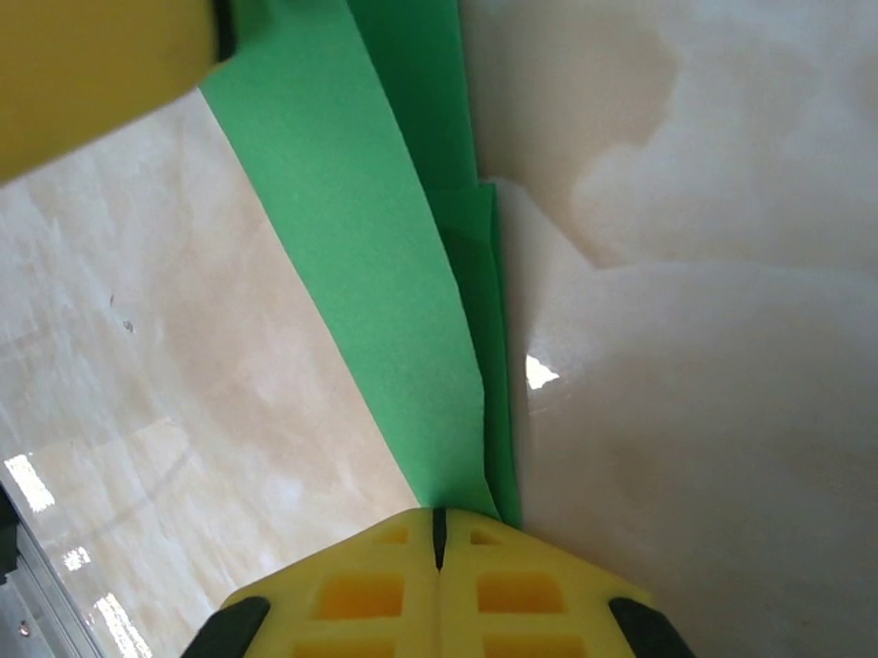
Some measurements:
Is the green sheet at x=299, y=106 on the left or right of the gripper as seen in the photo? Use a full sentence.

The green sheet at x=299, y=106 lies to the gripper's left.

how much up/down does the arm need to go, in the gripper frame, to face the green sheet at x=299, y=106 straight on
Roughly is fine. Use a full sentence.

On the wrist cam picture, the green sheet at x=299, y=106 is away from where the fingers aim, vertically, by 7 centimetres up.

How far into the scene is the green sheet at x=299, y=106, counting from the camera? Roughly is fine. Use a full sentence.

From the viewpoint of this photo, the green sheet at x=299, y=106 is 8 centimetres away.

